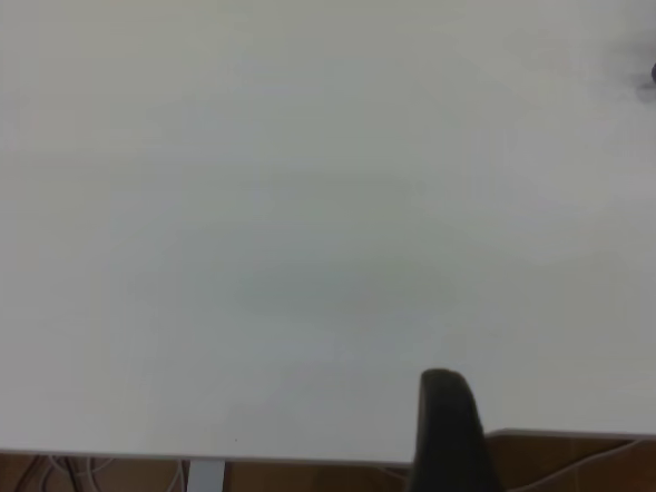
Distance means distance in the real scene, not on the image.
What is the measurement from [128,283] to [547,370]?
1.019ft

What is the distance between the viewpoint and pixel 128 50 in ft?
2.003

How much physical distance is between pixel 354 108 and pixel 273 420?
271mm

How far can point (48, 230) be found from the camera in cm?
53.1

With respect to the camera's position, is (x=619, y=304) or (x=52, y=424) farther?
(x=619, y=304)

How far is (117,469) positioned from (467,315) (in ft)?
5.292

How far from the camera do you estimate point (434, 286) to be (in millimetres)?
509

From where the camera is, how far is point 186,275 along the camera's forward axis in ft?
1.686

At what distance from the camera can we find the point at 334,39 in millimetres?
616

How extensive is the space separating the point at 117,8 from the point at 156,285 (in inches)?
11.11

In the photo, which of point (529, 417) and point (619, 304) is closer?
point (529, 417)

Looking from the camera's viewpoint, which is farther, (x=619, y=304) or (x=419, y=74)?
(x=419, y=74)

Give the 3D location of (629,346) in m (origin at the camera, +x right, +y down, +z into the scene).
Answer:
(0.215, 0.072, 0.488)

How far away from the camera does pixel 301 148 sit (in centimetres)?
56.4

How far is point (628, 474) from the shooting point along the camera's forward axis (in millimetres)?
1558

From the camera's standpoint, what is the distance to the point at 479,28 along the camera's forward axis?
62.1 centimetres

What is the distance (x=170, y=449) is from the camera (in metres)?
0.457

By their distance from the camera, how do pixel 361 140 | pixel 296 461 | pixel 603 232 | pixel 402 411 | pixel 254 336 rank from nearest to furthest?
pixel 402 411 → pixel 296 461 → pixel 254 336 → pixel 603 232 → pixel 361 140

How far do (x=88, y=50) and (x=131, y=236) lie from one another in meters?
0.193

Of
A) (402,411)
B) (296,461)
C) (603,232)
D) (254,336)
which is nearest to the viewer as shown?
(402,411)

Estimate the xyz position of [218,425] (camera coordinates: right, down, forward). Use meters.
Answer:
(-0.074, 0.123, 0.464)

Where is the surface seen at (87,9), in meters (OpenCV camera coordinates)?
(-0.218, -0.215, 0.632)

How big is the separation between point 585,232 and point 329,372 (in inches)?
8.93
